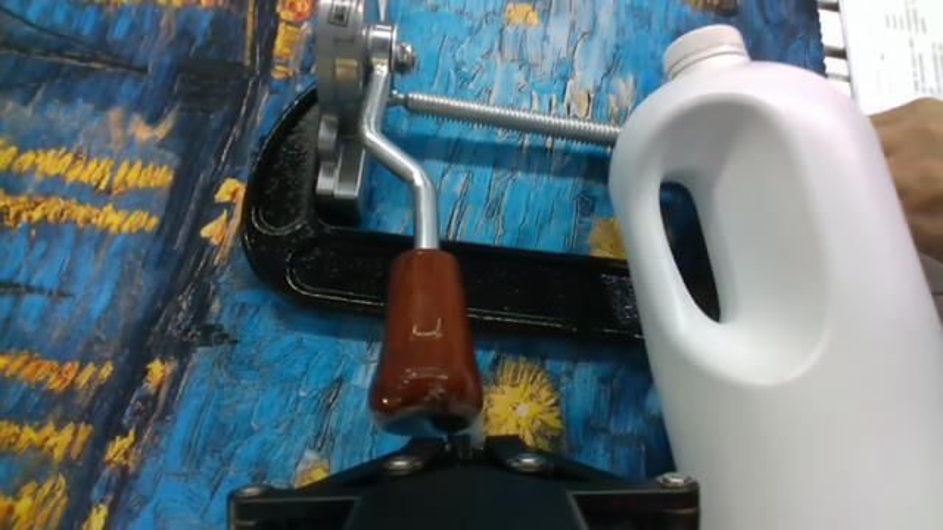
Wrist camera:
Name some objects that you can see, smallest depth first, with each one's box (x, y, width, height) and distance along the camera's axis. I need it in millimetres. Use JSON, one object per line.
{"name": "metal crank with brown handle", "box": [318, 1, 301, 435], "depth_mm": 228}
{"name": "white plastic jug", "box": [610, 26, 333, 504], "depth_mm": 268}
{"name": "white paper sheet", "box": [840, 0, 103, 113], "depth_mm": 464}

